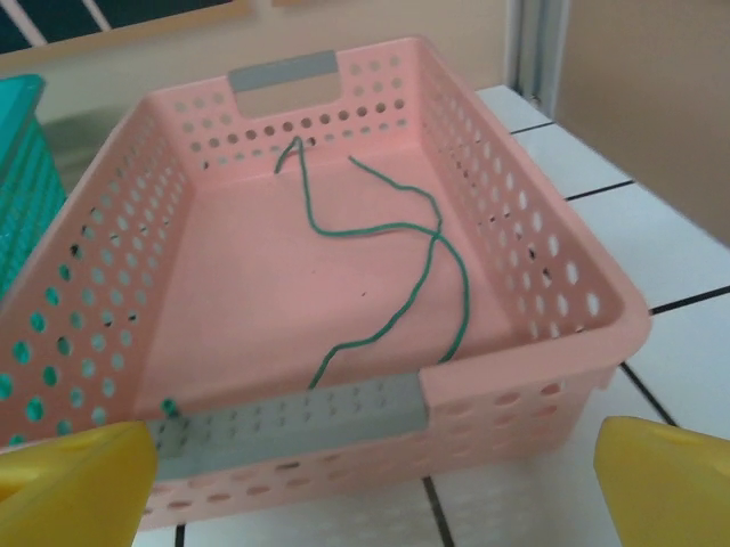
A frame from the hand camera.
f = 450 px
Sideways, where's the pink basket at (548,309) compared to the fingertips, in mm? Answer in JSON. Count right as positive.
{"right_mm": 69}

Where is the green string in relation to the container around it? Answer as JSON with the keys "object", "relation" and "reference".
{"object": "green string", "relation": "in", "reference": "pink basket"}

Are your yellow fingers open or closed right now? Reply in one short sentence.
My yellow fingers are open, with a wide gap between them.

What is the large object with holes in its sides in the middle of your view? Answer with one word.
Basket

